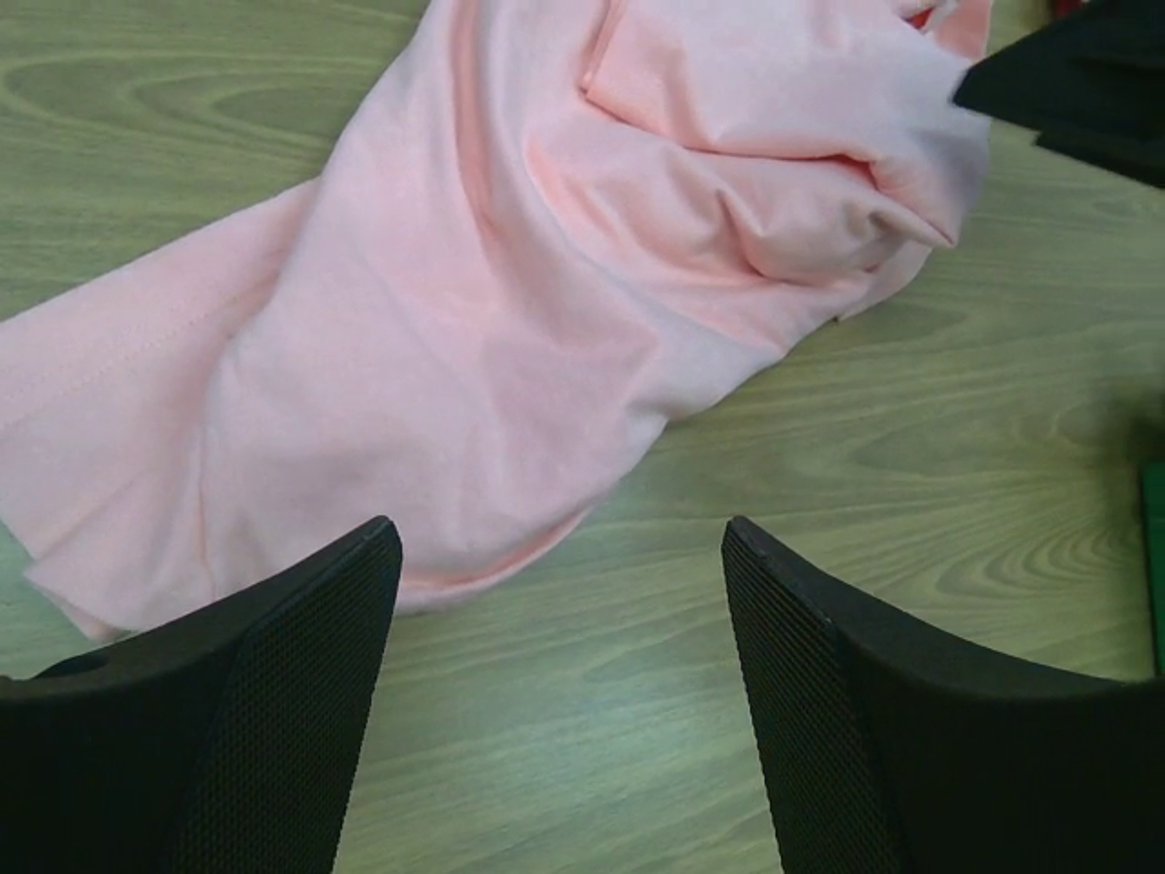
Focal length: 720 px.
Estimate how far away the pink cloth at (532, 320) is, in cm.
25.6
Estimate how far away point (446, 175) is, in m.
0.260
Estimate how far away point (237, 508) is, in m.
0.217
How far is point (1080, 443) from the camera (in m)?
0.407
